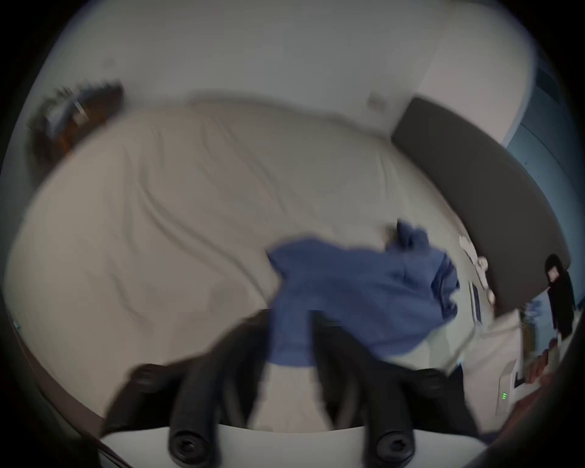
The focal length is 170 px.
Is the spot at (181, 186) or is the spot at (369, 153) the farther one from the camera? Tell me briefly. The spot at (369, 153), it's more distant.
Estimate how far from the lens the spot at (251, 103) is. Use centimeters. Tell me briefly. The spot at (251, 103) sits about 68.8 cm away.
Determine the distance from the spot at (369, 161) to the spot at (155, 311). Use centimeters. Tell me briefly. approx 74.5 cm
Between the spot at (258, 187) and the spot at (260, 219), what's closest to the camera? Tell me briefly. Going with the spot at (260, 219).
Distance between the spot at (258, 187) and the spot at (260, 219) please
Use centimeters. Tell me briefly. Roughly 8.4 cm.
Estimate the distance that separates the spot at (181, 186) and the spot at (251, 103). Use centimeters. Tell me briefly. It comes to 68.7 cm.
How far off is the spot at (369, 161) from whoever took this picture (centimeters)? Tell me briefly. I'd estimate 59.3 cm.
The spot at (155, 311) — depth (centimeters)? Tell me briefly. 16.6 cm or so.
